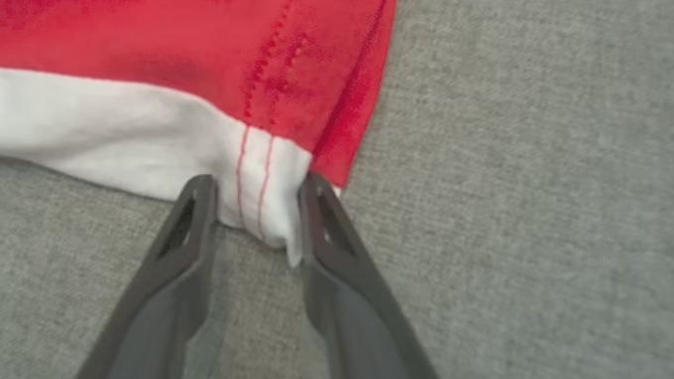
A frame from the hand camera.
<question>Pixel (38, 147) is how far from the camera? Reply in plain English.</question>
<answer>From the viewpoint of this photo, pixel (38, 147) is 3.7 in away.</answer>
<question>Is the separation between pixel (291, 208) and the camera under 8 in? (Y/N)</question>
<answer>Y.</answer>
<question>How far is pixel (536, 266) from pixel (291, 208)? Reply in plain English.</question>
<answer>Straight-line distance, pixel (536, 266) to pixel (291, 208): 1.7 in.</answer>
<question>From pixel (462, 294), how far is pixel (38, 147)? Reply in plain English.</question>
<answer>From pixel (462, 294) to pixel (38, 147) it is 3.4 in.</answer>
<question>If I'm looking through this camera, how far away is pixel (462, 294)? Reply in plain English.</question>
<answer>Pixel (462, 294) is at a depth of 3.5 in.</answer>
<question>Pixel (557, 231) is how far from the camera? Reply in plain English.</question>
<answer>From the lens, pixel (557, 231) is about 3.7 in away.</answer>
<question>How far does pixel (469, 99) lie from the point of view of this shot? Reply in plain English.</question>
<answer>The distance from the camera to pixel (469, 99) is 4.0 in.</answer>
